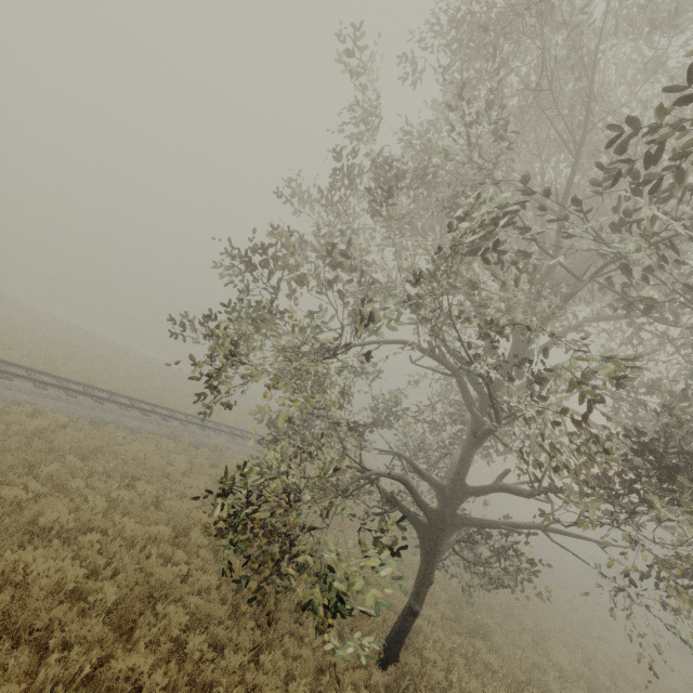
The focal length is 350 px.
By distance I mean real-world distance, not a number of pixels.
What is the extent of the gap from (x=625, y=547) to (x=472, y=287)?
187 inches

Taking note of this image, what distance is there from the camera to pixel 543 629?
46.3 feet

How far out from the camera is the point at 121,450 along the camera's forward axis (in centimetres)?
1265

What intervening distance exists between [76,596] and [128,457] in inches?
269

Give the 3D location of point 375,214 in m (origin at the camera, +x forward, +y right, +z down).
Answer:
(6.99, 0.58, -2.65)

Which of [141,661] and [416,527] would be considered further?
[416,527]

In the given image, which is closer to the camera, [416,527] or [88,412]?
[416,527]

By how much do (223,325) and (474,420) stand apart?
7.03 meters

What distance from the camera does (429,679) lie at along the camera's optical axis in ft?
25.7

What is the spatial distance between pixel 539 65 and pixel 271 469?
1116cm

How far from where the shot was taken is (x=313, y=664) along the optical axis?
22.8ft

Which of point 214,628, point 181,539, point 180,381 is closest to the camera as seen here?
point 214,628

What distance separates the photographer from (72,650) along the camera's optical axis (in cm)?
526

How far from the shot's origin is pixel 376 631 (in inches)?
332

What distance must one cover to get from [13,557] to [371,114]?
10510 millimetres

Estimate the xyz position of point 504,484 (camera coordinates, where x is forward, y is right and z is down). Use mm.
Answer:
(8586, 3904, 3421)

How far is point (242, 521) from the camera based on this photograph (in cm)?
588

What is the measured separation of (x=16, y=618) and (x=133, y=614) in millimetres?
1715

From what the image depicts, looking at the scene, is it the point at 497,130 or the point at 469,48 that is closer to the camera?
the point at 497,130

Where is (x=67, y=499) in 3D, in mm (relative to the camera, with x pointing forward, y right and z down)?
(8211, -6607, 3631)

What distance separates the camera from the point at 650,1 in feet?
20.7

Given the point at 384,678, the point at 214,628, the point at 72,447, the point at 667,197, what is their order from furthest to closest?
the point at 72,447 > the point at 384,678 > the point at 214,628 > the point at 667,197

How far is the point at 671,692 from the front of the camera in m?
14.3
